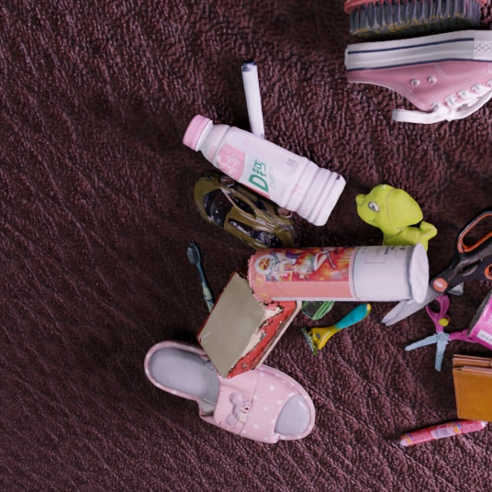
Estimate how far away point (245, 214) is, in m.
1.082
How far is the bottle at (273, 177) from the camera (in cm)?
101.6
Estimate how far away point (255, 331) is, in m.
1.119
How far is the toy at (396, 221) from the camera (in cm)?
102.0
